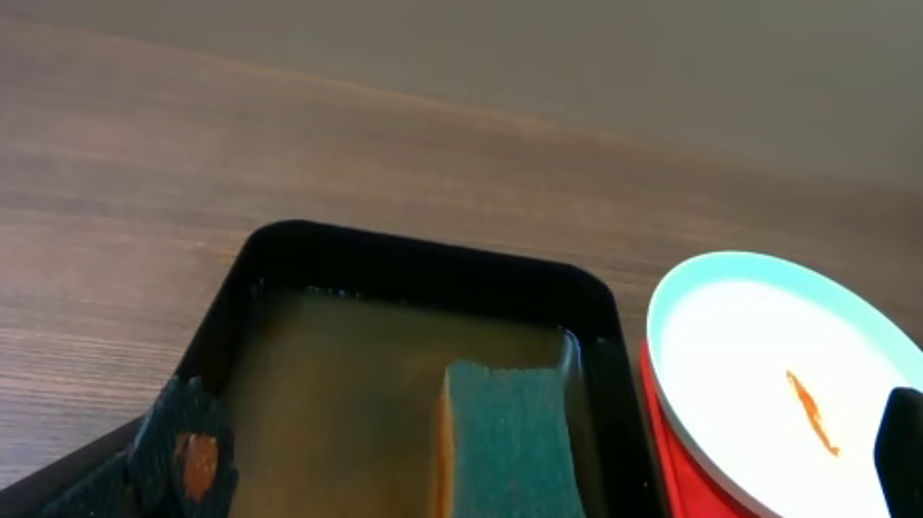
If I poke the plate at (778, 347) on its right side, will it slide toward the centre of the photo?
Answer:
Yes.
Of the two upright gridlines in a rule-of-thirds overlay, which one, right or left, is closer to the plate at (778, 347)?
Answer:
Right.
